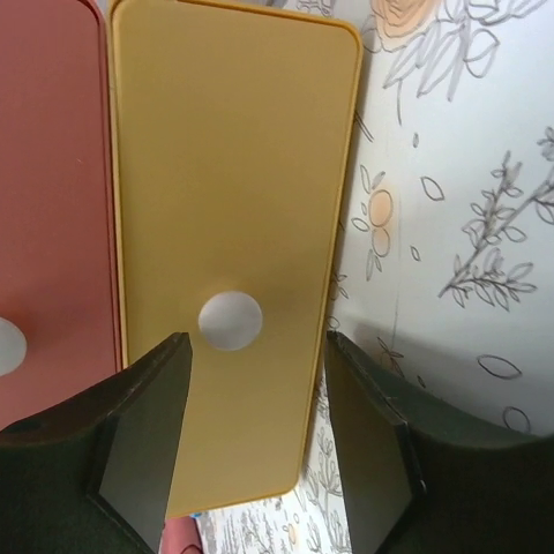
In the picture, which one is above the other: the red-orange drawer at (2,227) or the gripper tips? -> the red-orange drawer at (2,227)
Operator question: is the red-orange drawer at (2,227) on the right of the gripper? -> no
